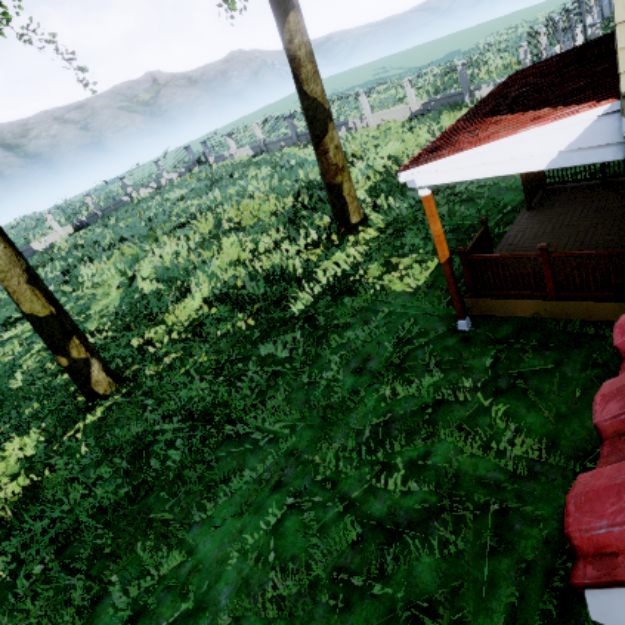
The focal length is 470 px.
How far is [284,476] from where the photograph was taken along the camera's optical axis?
7.41 metres

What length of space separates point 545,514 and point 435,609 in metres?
1.59

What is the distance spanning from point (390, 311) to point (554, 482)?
5.24 m

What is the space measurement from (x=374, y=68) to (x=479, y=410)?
7961cm

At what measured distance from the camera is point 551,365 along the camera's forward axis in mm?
6868

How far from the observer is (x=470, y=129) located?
740 centimetres

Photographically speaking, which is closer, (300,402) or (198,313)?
(300,402)

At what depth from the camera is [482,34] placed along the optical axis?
2317 inches

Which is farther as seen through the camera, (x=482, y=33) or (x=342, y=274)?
(x=482, y=33)

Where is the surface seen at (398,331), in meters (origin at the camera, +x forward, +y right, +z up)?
(9.36, 1.75, -0.36)

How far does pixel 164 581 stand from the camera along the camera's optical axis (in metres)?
6.76

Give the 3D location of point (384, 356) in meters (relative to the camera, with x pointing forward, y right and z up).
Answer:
(8.83, 1.40, -0.81)

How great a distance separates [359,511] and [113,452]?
564 centimetres

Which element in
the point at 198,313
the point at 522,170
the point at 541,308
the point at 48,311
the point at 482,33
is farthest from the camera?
the point at 482,33

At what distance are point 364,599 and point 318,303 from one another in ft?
23.3

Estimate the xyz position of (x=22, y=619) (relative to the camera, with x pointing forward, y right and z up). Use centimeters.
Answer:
(722, -392, -420)

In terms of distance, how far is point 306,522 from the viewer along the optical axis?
6.41 metres

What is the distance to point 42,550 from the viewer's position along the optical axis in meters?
8.27

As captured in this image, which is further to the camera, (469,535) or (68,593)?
(68,593)

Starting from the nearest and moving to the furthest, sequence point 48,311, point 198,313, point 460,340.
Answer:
point 460,340 < point 48,311 < point 198,313

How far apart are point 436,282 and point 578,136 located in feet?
17.0

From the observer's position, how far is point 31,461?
10885mm

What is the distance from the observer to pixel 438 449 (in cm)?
658
